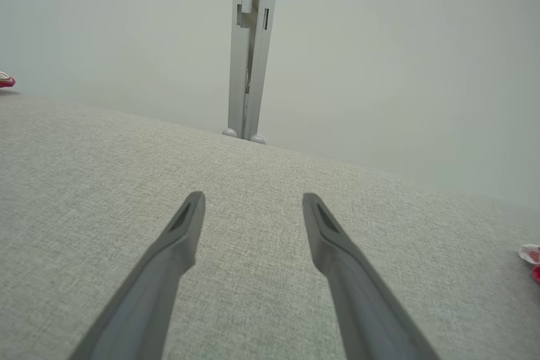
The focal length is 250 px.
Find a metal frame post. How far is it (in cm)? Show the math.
Location: (246, 70)
Opposite edges: (230, 68), (265, 71)
Span in the image = √((265 - 230)² + (71 - 68)²) = 35 px
Physical span ≈ 7.9 cm
Depth = focal length × physical span / span in the image = 250 × 7.9 / 35 = 56.4 cm
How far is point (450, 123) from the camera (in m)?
0.48
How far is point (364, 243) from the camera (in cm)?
17.7
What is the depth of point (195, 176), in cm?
22.1
